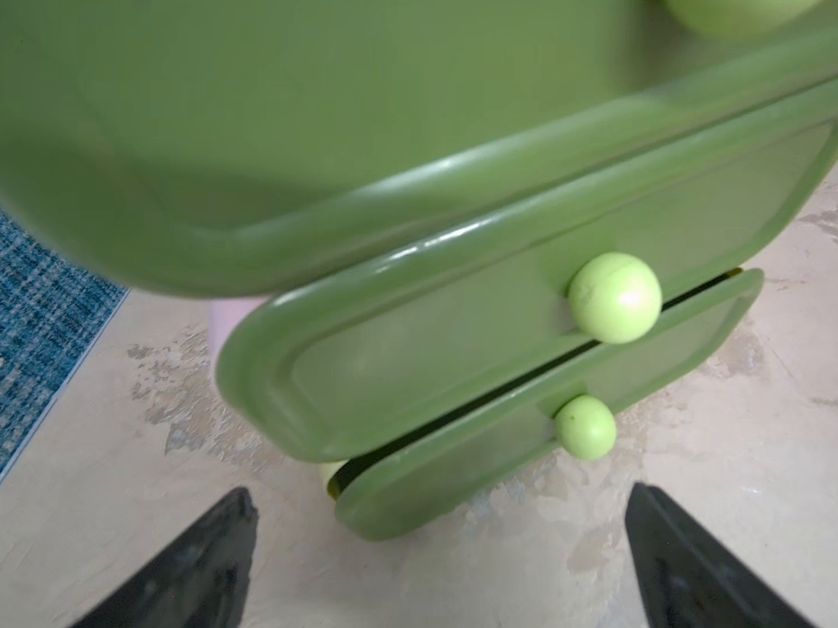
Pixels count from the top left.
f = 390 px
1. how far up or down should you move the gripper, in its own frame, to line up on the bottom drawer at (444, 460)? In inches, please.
Down: 1 inch.
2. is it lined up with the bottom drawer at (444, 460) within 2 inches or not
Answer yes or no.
Yes.
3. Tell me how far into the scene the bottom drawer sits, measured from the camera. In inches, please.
About 5 inches.
